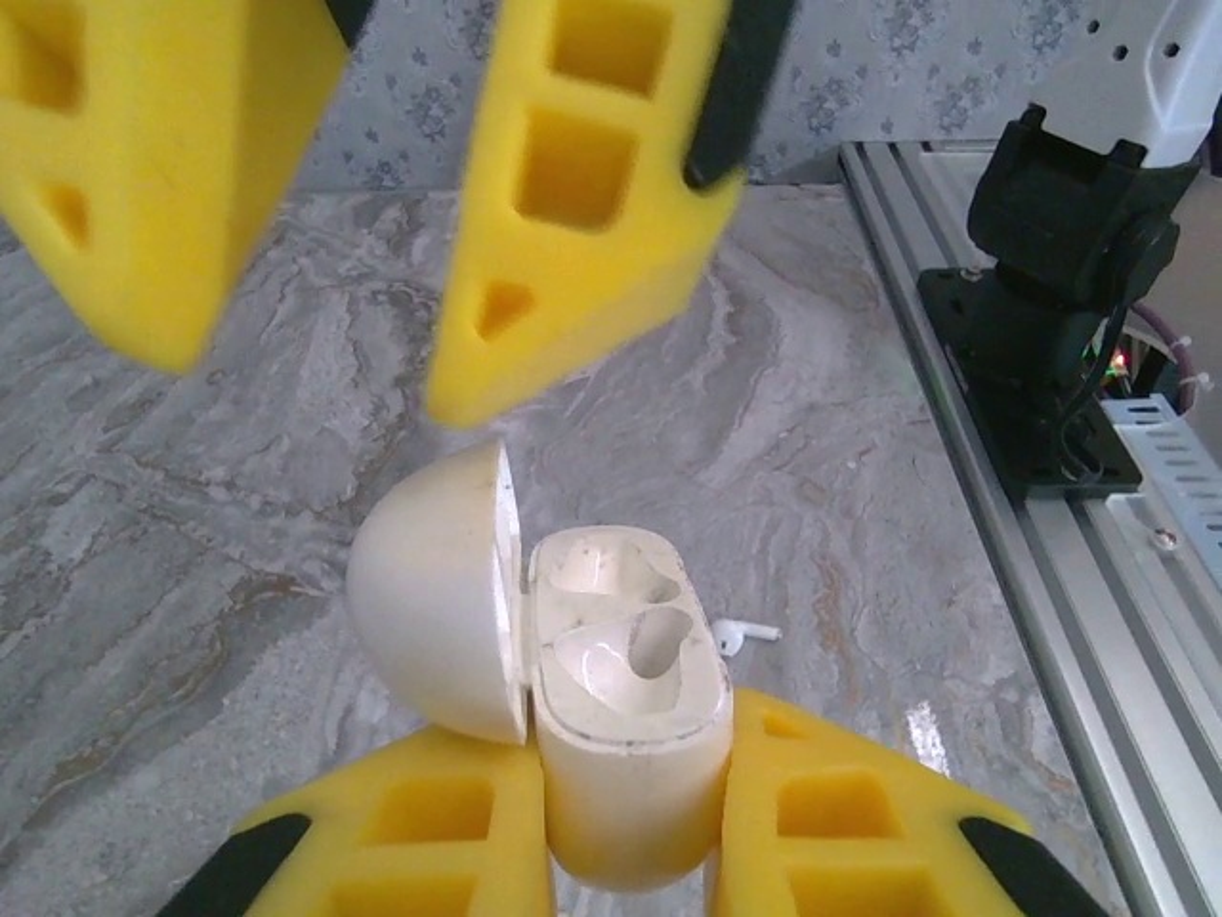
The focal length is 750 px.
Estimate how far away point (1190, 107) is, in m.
0.311
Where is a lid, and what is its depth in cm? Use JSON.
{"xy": [434, 564], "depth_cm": 6.9}
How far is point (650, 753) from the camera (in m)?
0.066
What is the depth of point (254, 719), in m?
0.318
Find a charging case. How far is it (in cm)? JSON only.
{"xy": [596, 644], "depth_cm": 7.8}
